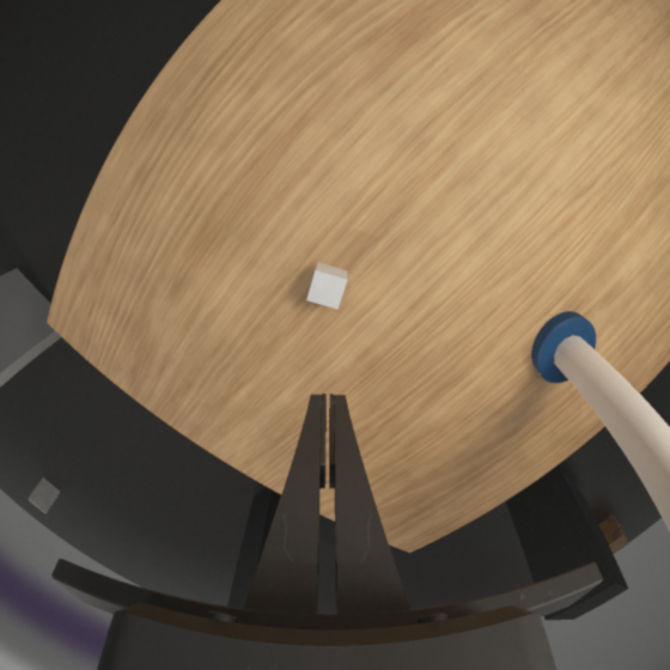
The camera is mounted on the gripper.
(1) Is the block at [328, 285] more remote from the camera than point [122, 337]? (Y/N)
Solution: N
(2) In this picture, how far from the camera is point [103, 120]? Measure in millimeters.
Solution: 798 millimeters
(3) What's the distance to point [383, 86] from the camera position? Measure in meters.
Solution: 0.236 meters
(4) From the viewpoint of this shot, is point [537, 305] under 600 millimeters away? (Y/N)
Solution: Y
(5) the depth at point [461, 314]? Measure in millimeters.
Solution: 332 millimeters
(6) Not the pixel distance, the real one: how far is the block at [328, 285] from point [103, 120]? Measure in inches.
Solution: 46.6 inches
